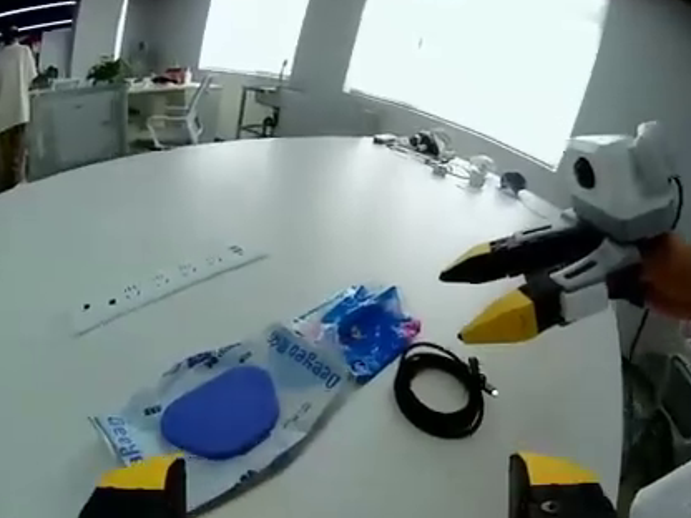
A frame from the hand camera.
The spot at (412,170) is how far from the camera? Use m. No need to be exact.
1.2m

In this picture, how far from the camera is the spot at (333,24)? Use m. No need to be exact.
2.5m

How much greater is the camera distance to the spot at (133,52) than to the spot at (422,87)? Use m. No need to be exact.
2.0m

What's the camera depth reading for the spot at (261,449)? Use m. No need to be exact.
0.2m

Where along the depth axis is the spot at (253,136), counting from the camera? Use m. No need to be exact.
3.0m

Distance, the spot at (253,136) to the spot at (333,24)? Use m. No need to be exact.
1.3m

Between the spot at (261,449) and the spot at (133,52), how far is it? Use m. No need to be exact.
6.5m

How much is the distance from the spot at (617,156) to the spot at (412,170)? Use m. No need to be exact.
1.1m

